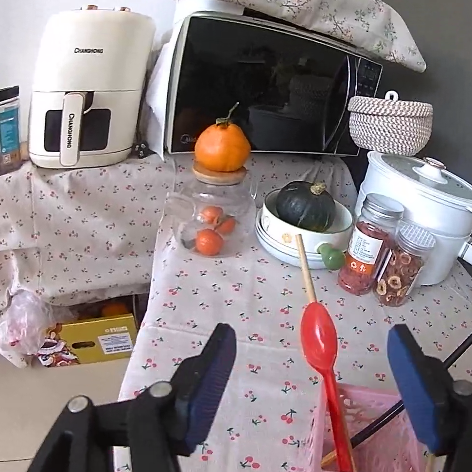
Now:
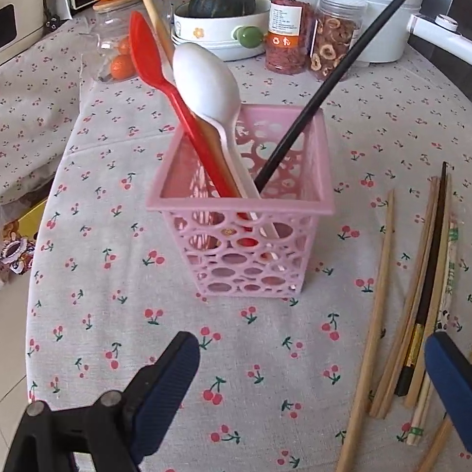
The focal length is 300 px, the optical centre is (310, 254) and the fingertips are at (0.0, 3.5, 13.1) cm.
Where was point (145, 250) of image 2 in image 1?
[242, 454]
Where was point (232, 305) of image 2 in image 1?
out of view
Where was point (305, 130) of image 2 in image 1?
[399, 408]
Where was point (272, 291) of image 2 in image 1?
out of view
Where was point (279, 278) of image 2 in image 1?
out of view
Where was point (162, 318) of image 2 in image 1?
out of view
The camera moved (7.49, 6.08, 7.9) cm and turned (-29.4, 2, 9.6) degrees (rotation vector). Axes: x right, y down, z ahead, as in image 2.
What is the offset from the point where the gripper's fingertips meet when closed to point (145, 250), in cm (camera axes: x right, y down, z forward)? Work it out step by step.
Same point in image 1: (242, 454)
Lens distortion: too large to triangulate
Estimated depth ≈ 20.2 cm
Right of the camera ≈ -12.5 cm
Down from the camera ≈ -0.3 cm
Offset = (right, down, depth) − fingertips = (-12.5, -0.3, 20.2) − (0.0, 3.5, 13.1) = (-12.5, -3.8, 7.1) cm
If I closed now, would that point be between the fingertips? no
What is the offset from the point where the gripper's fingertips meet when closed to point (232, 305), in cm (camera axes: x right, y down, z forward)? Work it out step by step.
Same point in image 1: out of view, so can't triangulate
Estimated depth ≈ 19.2 cm
Right of the camera ≈ -5.2 cm
Down from the camera ≈ 3.4 cm
Offset = (right, down, depth) − fingertips = (-5.2, 3.4, 19.2) − (0.0, 3.5, 13.1) = (-5.2, -0.1, 6.1) cm
If I closed now, would that point be between the fingertips? no
